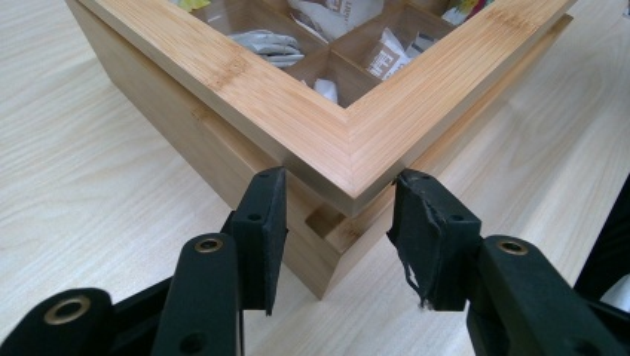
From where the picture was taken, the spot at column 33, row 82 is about 0.24 m away.
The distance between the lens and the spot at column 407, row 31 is 0.20 m.
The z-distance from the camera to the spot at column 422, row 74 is 0.11 m.
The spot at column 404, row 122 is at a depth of 0.10 m.
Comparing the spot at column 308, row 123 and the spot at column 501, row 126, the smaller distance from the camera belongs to the spot at column 308, row 123.
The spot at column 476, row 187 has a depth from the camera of 0.22 m.
